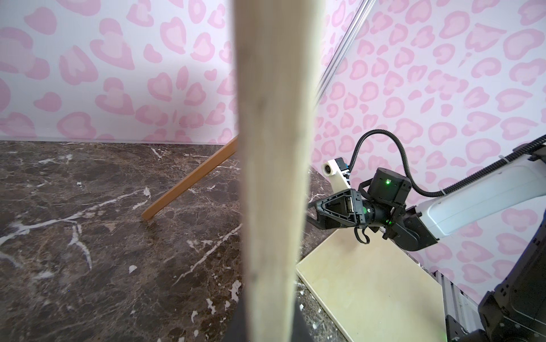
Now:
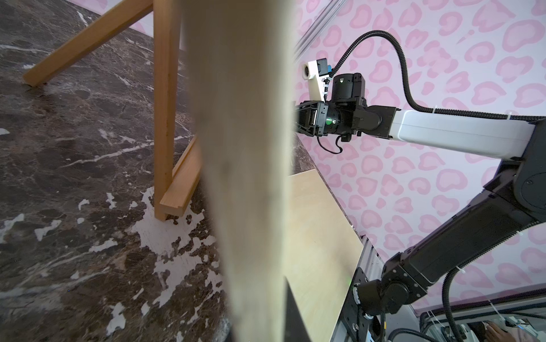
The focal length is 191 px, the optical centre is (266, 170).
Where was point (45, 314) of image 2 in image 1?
out of view
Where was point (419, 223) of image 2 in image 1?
[497, 245]
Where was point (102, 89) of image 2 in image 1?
[180, 204]
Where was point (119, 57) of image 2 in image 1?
[184, 172]
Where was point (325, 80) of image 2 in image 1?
moved
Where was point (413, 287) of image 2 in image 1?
moved
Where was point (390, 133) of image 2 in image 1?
moved
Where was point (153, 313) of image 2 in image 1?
on the gripper
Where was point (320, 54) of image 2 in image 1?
[329, 106]
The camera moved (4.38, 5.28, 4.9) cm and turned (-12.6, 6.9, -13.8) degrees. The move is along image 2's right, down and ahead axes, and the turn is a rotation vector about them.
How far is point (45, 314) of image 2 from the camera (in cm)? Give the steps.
Same point in image 1: out of view, so can't triangulate
Depth by eye: about 15.5 cm
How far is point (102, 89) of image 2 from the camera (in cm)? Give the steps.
Same point in image 1: (180, 204)
Lens distortion: small
Corrected for the turn = (180, 204) rotated by (12.6, -6.9, 13.8) degrees = (150, 137)
Disparity in x = 150 - 102 = 48 px
Pixels from centre = 150 - 266 = -116 px
Depth = (focal length * move right - pixels from centre * move ahead) / disparity = (191 * 4.38 - (-116) * 4.9) / 48 = (836.58 - (-568.4)) / 48 = 1404.98 / 48 = 29.3 cm
